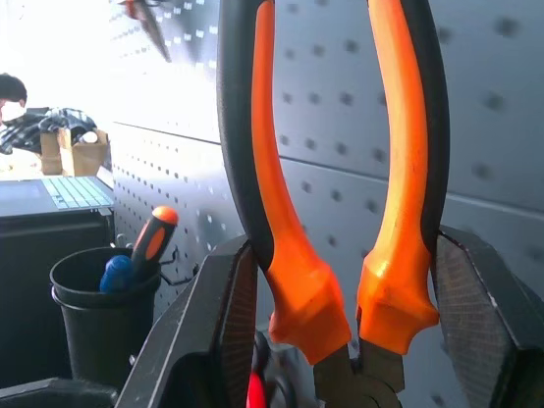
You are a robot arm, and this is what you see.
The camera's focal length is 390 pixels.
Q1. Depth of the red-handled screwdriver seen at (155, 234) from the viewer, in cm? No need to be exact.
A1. 34

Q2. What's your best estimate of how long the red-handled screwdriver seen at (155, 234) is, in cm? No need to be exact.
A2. 7

